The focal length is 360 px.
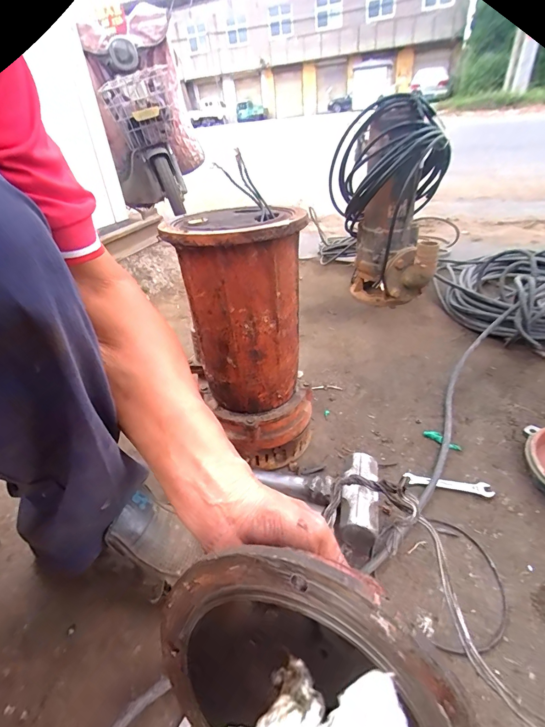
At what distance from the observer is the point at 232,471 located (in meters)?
0.287

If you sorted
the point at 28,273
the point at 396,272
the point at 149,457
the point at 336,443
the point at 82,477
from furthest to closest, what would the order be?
the point at 396,272
the point at 336,443
the point at 149,457
the point at 82,477
the point at 28,273

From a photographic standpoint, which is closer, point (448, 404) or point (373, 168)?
point (448, 404)

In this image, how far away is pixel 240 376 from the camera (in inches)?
19.45

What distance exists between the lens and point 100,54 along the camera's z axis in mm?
1821

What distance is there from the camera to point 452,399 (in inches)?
26.34

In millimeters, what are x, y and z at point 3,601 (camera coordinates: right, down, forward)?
(-324, 286, 429)

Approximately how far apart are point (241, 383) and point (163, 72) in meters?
2.143

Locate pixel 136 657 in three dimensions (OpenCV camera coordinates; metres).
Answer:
(-0.144, 0.311, 0.376)

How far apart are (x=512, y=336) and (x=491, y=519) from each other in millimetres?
441

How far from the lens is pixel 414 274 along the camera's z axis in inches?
33.91

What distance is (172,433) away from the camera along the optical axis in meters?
0.293

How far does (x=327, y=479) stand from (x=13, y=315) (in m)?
0.495

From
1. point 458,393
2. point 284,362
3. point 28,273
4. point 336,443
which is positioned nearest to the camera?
point 28,273

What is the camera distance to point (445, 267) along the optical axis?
1.098 meters

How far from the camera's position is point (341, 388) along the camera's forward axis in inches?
28.74

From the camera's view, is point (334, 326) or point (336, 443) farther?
point (334, 326)

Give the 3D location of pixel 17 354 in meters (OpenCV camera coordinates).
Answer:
(-0.131, -0.005, 0.183)

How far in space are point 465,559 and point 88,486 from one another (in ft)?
1.460

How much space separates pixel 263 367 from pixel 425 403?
0.364 metres

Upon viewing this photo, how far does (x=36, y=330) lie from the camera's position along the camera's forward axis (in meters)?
0.180

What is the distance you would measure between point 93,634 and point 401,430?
1.700 feet

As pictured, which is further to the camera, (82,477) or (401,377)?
(401,377)
